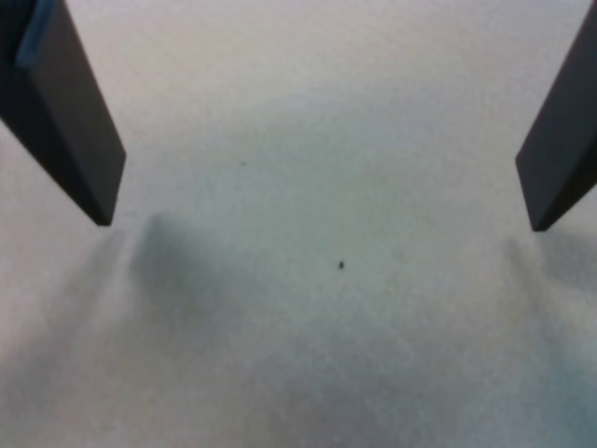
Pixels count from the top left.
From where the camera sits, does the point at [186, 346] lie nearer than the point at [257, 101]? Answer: Yes
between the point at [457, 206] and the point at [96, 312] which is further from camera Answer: The point at [457, 206]
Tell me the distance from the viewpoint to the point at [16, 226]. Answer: 128 millimetres
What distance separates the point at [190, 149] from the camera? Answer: 148 millimetres
